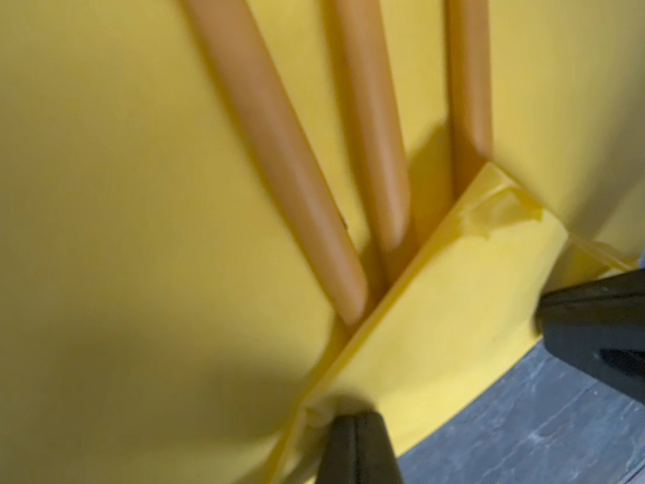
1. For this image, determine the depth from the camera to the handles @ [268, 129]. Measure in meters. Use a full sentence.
Measured from the camera, the handles @ [268, 129] is 0.059 m away.
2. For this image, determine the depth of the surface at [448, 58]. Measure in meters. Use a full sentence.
Measured from the camera, the surface at [448, 58] is 0.072 m away.
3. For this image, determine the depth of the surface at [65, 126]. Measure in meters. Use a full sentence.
Measured from the camera, the surface at [65, 126] is 0.053 m away.
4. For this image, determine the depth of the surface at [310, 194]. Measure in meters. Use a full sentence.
Measured from the camera, the surface at [310, 194] is 0.066 m away.
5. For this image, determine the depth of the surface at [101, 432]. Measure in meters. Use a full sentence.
Measured from the camera, the surface at [101, 432] is 0.070 m away.
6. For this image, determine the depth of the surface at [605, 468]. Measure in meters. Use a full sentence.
Measured from the camera, the surface at [605, 468] is 0.192 m away.
